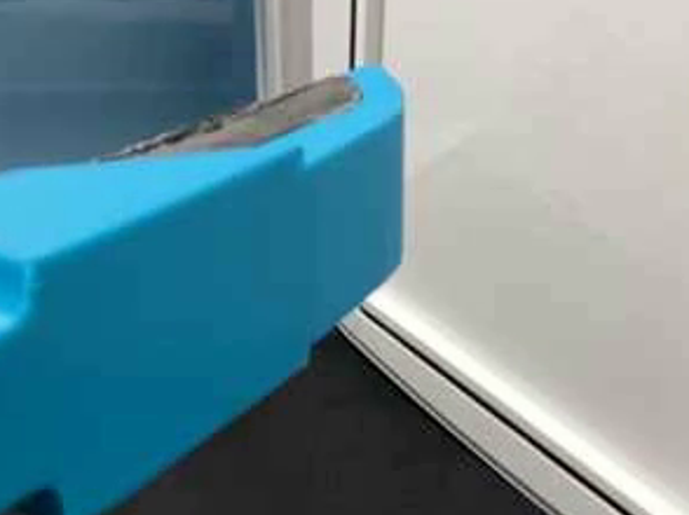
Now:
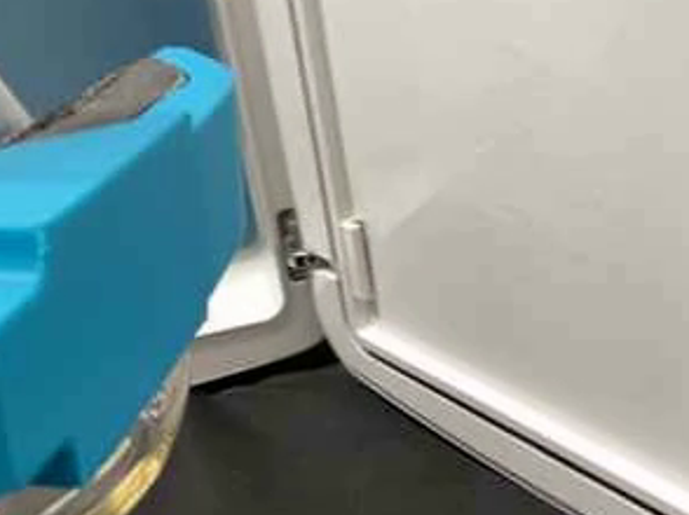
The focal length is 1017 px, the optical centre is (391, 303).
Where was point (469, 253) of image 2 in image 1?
[499, 232]
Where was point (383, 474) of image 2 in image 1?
[360, 442]
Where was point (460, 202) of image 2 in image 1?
[500, 177]
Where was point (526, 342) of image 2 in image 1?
[542, 336]
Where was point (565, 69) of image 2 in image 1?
[657, 59]
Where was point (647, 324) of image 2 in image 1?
[687, 343]
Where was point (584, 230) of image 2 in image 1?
[637, 233]
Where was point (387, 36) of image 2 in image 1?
out of view
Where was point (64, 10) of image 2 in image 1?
out of view
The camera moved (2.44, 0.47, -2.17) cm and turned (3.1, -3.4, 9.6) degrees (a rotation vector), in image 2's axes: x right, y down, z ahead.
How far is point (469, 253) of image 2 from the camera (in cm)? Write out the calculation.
In image 1: (499, 232)
Lens distortion: small
With the camera's turn undone = (499, 232) rotated by (-3.1, 3.4, -9.6) degrees = (551, 264)
Shift in x = 551 - 469 = 82 px
Pixels from centre = 551 - 391 = 160 px
Depth = (focal length · move right - pixels from centre · move ahead) / shift = (1017 · 2.44 - 160 · (-2.17)) / 82 = (2481.48 - (-347.2)) / 82 = 2828.68 / 82 = 34.5 cm
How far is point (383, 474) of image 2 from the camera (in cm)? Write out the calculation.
In image 1: (360, 442)
Lens distortion: small
With the camera's turn undone = (360, 442) rotated by (-3.1, 3.4, -9.6) degrees = (449, 497)
Shift in x = 449 - 383 = 66 px
Pixels from centre = 449 - 391 = 58 px
Depth = (focal length · move right - pixels from centre · move ahead) / shift = (1017 · 2.44 - 58 · (-2.17)) / 66 = (2481.48 - (-125.86)) / 66 = 2607.34 / 66 = 39.5 cm
